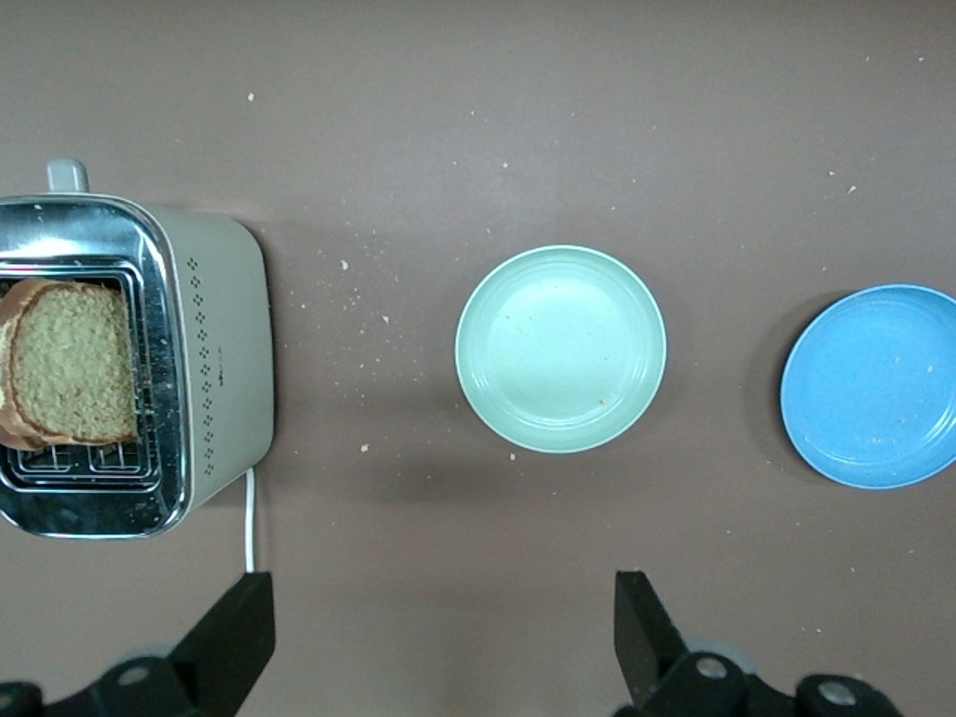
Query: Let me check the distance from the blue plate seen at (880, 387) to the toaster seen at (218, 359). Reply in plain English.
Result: distance from the blue plate seen at (880, 387) to the toaster is roughly 60.4cm
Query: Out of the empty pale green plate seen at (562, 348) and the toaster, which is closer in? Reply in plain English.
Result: Between the empty pale green plate seen at (562, 348) and the toaster, the one that comes first in depth is the toaster.
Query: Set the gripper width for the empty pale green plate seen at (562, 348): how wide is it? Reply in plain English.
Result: The real width of the empty pale green plate seen at (562, 348) is roughly 20.0cm.
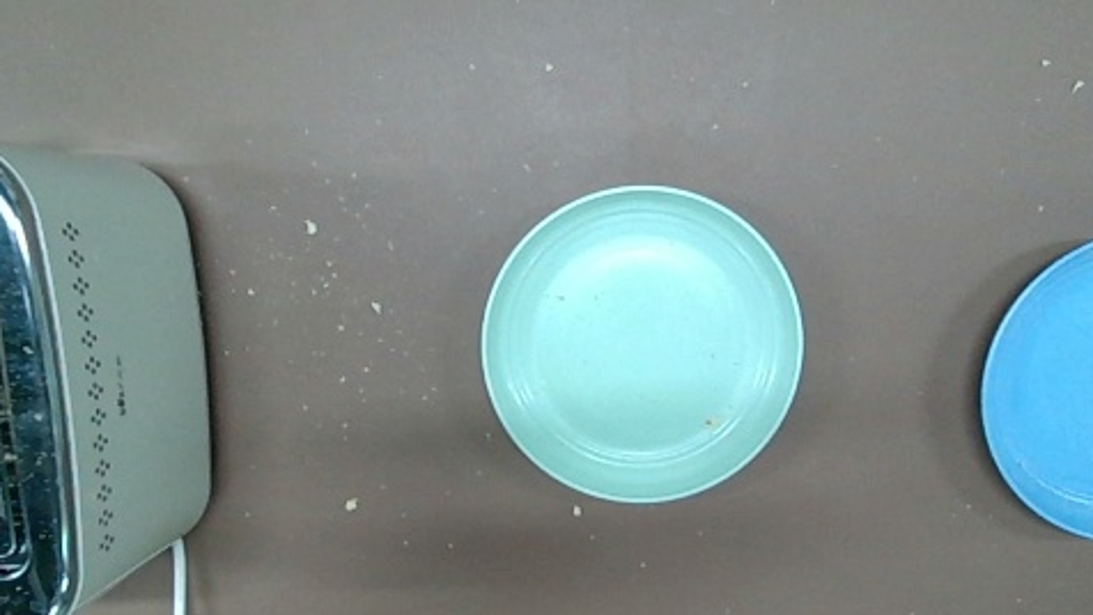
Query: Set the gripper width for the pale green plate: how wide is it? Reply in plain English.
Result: The real width of the pale green plate is roughly 19.8cm.
